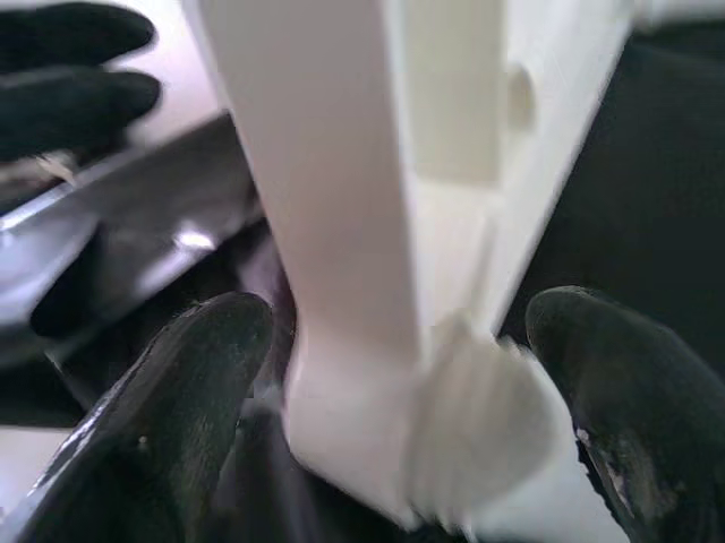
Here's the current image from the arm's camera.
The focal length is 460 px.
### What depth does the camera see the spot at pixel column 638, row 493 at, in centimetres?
Approximately 6.6 cm

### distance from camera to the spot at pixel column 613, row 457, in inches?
Approximately 2.8 in

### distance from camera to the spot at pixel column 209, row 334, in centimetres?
Approximately 7.6 cm

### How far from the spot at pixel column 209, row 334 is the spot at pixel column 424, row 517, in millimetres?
Approximately 66 mm

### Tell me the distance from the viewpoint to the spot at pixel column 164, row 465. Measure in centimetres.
Approximately 6.0 cm

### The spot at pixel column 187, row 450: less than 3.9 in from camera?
Yep

